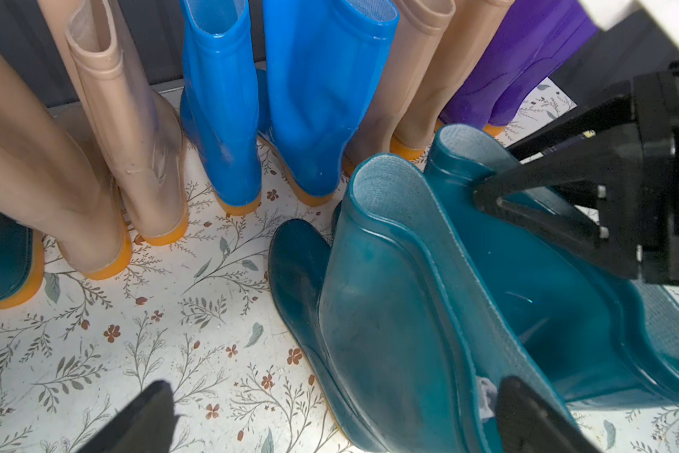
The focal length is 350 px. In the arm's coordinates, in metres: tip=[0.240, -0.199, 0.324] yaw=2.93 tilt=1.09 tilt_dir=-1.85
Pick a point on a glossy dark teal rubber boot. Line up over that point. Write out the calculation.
Glossy dark teal rubber boot: pixel (401, 332)
Going straight down, the gripper lands at: (295, 442)
Gap right in the picture: about 0.045 m
Gap up in the picture: about 0.037 m
Picture right, in the arm's axes = (cos(yaw), sin(yaw)) = (cos(2.93), sin(2.93)) = (-0.978, 0.210)
Picture up, in the arm's axes = (-sin(yaw), cos(yaw)) = (-0.210, -0.978)
Move = gap right * picture right + gap up * picture up = 0.045 * (-0.978, 0.210) + 0.037 * (-0.210, -0.978) = (-0.052, -0.027) m
Target = tip + move = (0.240, -0.199) + (-0.052, -0.027) = (0.188, -0.226) m
Length of the move = sqrt((-0.052)^2 + (-0.027)^2) = 0.059 m
Lined up before moving (within 0.02 m)? 0.059 >= 0.02, so no
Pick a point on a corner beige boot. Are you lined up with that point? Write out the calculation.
Corner beige boot: pixel (135, 122)
Going straight down, the gripper lands at: (295, 442)
Gap right in the picture: about -0.139 m
Gap up in the picture: about 0.183 m
Picture right, in the arm's axes = (cos(yaw), sin(yaw)) = (cos(2.93), sin(2.93)) = (-0.978, 0.210)
Picture up, in the arm's axes = (-sin(yaw), cos(yaw)) = (-0.210, -0.978)
Move = gap right * picture right + gap up * picture up = -0.139 * (-0.978, 0.210) + 0.183 * (-0.210, -0.978) = (0.098, -0.208) m
Target = tip + move = (0.240, -0.199) + (0.098, -0.208) = (0.338, -0.407) m
Length of the move = sqrt(0.098^2 + (-0.208)^2) = 0.230 m
Lined up (within 0.02 m)? 0.230 >= 0.02, so no
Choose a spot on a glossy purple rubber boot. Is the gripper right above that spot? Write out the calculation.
Glossy purple rubber boot: pixel (544, 17)
Going straight down, the gripper lands at: (295, 442)
Gap right in the picture: about 0.243 m
Gap up in the picture: about 0.356 m
Picture right, in the arm's axes = (cos(yaw), sin(yaw)) = (cos(2.93), sin(2.93)) = (-0.978, 0.210)
Picture up, in the arm's axes = (-sin(yaw), cos(yaw)) = (-0.210, -0.978)
Move = gap right * picture right + gap up * picture up = 0.243 * (-0.978, 0.210) + 0.356 * (-0.210, -0.978) = (-0.312, -0.297) m
Target = tip + move = (0.240, -0.199) + (-0.312, -0.297) = (-0.072, -0.496) m
Length of the move = sqrt((-0.312)^2 + (-0.297)^2) = 0.431 m
Lined up (within 0.02 m)? 0.431 >= 0.02, so no
